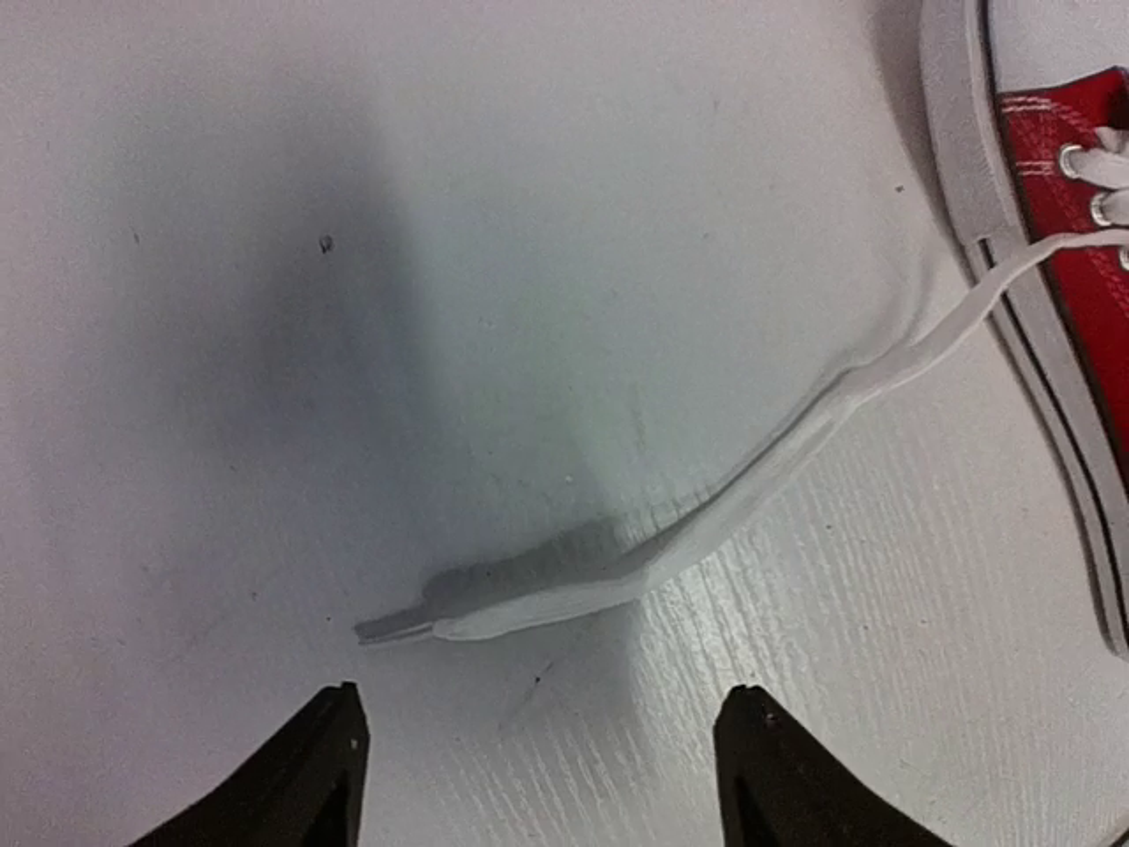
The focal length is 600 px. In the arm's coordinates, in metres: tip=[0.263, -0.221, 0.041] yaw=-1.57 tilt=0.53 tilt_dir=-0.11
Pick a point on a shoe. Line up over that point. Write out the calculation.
Shoe: pixel (1025, 80)
Where the gripper would land: (540, 646)
Gap right in the picture: about 0.127 m
Gap up in the picture: about 0.140 m
Picture right, in the arm's axes = (cos(yaw), sin(yaw)) = (cos(-1.57), sin(-1.57)) = (0.001, -1.000)
Picture up, in the arm's axes = (-sin(yaw), cos(yaw)) = (1.000, 0.001)
Move = gap right * picture right + gap up * picture up = 0.127 * (0.001, -1.000) + 0.140 * (1.000, 0.001) = (0.140, -0.127) m
Goal = tip + move = (0.263, -0.221) + (0.140, -0.127) = (0.403, -0.348) m
Length of the move = sqrt(0.140^2 + (-0.127)^2) = 0.189 m
Lined up before moving (within 0.02 m)? 0.189 >= 0.02, so no
